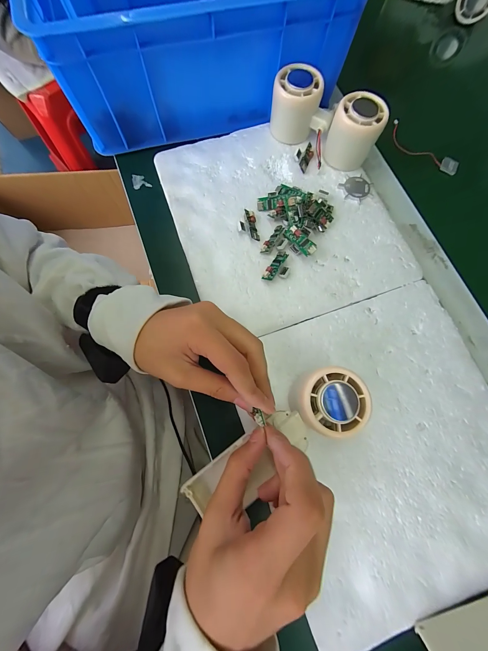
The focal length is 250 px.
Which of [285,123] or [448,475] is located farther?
[285,123]

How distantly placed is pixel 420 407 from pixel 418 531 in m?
0.107

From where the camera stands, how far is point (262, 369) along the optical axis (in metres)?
0.204

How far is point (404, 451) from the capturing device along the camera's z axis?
23.8 centimetres

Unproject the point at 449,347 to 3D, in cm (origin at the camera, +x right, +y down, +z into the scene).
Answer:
(21.6, 2.3, 26.3)

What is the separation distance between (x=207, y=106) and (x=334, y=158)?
0.183m

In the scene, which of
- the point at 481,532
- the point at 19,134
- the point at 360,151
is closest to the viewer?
the point at 481,532

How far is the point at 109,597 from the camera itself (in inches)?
10.69

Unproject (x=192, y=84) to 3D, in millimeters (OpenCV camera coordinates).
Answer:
(-64, -298, 308)

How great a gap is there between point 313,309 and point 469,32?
1.924ft

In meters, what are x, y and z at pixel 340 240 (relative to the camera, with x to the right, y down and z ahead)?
(0.114, -0.100, 0.293)

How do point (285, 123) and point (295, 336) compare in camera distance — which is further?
point (285, 123)

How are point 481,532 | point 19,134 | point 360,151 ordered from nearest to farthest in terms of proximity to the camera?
1. point 481,532
2. point 360,151
3. point 19,134

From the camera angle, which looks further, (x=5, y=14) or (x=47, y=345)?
(x=5, y=14)

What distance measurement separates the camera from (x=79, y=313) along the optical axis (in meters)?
0.243

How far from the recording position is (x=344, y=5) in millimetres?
248

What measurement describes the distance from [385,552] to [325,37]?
0.518 meters

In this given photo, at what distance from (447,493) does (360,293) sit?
0.205 m

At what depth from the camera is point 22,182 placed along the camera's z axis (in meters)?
0.812

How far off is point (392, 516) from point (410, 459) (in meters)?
0.052

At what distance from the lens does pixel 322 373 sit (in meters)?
0.203

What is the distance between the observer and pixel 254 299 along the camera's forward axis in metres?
0.274

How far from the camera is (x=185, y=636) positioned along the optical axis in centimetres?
14.4
